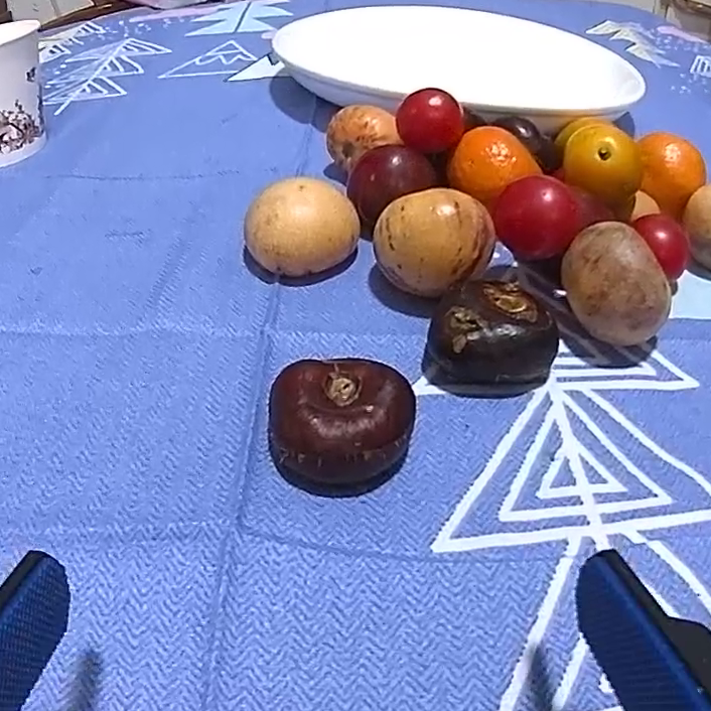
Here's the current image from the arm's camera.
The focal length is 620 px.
compared to the dark fruit at x=338, y=415, the round white ceramic plate at x=501, y=64 is more to the right in this shot.
Considering only the image's vertical axis, the way the dark fruit at x=338, y=415 lies from the round white ceramic plate at x=501, y=64 is down.
the depth move for the round white ceramic plate at x=501, y=64 to reach the dark fruit at x=338, y=415, relative to the camera, is closer
